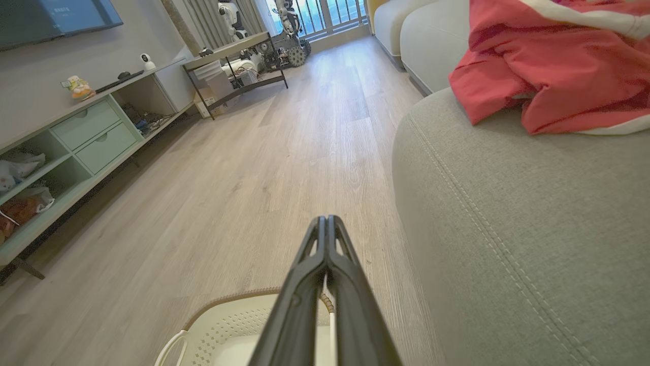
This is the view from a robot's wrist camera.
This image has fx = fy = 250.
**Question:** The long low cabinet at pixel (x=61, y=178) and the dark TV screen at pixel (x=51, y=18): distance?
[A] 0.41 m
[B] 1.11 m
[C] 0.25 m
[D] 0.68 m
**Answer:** [B] 1.11 m

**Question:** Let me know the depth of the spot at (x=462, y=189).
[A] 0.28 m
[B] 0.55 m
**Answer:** [A] 0.28 m

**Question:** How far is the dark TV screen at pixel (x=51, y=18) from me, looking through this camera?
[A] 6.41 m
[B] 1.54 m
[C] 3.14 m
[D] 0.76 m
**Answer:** [B] 1.54 m

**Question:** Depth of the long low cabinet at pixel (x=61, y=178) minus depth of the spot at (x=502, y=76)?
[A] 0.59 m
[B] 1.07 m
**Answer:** [B] 1.07 m

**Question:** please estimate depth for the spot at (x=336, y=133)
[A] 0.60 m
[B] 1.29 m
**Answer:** [B] 1.29 m

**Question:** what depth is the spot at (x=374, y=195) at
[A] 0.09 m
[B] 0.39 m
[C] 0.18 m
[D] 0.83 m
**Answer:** [D] 0.83 m

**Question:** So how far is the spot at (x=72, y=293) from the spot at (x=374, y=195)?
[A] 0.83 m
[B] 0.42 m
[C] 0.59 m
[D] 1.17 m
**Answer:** [D] 1.17 m

